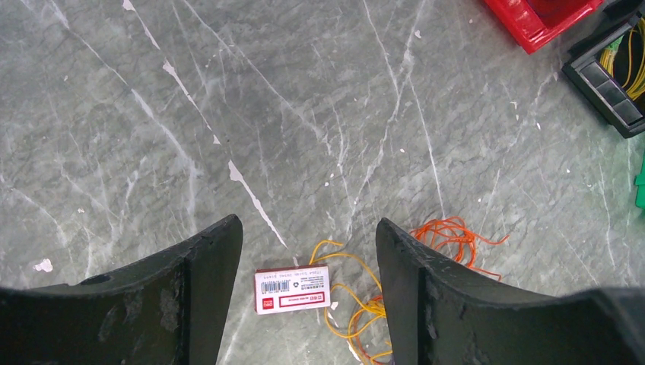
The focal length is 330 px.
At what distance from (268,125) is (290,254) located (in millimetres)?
132

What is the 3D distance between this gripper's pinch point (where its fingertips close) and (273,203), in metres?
0.181

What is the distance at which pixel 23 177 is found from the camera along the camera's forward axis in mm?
283

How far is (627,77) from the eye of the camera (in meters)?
0.420

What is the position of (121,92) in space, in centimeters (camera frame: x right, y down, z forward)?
(-18.9, -8.7, 30.7)

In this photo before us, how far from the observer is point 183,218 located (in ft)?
1.007

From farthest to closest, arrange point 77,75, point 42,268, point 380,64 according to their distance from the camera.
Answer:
point 380,64 → point 77,75 → point 42,268

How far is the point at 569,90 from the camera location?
0.419 m

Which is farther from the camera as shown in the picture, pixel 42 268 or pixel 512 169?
pixel 512 169

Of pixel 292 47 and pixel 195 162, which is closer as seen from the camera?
pixel 195 162

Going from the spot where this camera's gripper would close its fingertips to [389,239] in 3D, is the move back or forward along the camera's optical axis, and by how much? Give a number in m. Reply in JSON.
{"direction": "back", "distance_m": 0.028}

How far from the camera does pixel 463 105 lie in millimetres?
384

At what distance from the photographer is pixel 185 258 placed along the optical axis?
9.2 centimetres

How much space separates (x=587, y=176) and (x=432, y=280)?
0.455 metres

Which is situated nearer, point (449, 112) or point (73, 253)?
point (73, 253)

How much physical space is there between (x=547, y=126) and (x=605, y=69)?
0.275ft

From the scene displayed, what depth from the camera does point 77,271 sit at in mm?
284

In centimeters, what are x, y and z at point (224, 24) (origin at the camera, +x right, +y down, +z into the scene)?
(-10.0, -16.4, 33.4)

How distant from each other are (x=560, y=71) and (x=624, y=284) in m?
0.280

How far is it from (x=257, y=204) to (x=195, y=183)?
0.061m

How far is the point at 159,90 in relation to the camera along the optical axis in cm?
31.4

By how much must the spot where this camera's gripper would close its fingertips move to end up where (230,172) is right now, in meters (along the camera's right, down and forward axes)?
(-0.083, -0.029, 0.171)

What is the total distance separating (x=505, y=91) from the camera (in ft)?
1.307

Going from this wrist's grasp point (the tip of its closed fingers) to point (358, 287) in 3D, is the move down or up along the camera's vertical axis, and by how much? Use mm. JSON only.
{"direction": "down", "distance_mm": 87}

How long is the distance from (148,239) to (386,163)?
247 millimetres

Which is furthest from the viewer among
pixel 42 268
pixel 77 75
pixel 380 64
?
pixel 380 64

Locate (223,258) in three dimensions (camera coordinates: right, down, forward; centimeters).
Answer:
(-3.6, 2.7, 12.0)
